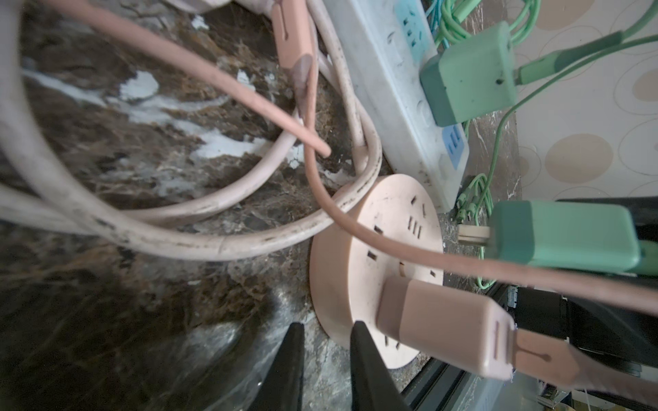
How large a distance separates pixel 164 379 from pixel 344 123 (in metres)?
0.14

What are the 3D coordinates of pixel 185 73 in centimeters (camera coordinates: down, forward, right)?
(-4.7, 8.8, -5.3)

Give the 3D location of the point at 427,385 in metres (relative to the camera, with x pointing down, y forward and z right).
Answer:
(0.147, 0.201, 0.089)

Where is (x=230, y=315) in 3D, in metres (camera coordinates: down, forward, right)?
(0.042, 0.094, -0.039)

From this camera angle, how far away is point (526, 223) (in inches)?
4.14

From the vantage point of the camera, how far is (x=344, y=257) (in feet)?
0.34

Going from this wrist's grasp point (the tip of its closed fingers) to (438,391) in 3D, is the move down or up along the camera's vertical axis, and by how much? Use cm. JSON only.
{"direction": "down", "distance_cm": 10.7}

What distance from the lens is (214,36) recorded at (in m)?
0.10

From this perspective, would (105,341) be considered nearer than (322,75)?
Yes

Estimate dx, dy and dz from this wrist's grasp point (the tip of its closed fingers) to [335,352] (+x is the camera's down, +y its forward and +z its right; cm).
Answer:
(2.8, 3.7, 0.6)

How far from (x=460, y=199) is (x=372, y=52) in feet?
0.68

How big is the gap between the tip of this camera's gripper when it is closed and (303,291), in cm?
2.9

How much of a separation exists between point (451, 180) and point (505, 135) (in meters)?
0.39

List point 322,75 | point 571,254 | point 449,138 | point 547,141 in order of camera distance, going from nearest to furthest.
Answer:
point 571,254
point 322,75
point 449,138
point 547,141

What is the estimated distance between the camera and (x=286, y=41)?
89 millimetres

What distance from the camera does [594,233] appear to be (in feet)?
0.31

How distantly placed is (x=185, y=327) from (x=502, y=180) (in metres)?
0.51

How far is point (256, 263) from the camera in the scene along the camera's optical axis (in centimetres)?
10.3

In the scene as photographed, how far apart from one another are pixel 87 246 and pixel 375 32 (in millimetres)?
146

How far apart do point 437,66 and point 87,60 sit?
16.4 centimetres

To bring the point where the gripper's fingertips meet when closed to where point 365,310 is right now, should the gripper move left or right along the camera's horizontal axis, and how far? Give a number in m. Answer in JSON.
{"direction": "right", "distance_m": 0.019}

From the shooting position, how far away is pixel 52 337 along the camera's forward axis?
6.3 centimetres

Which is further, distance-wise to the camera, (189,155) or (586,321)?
(586,321)

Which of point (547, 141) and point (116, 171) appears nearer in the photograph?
point (116, 171)

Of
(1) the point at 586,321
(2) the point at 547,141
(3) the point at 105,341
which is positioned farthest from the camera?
(2) the point at 547,141

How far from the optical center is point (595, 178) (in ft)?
1.66

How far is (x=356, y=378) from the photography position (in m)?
0.08
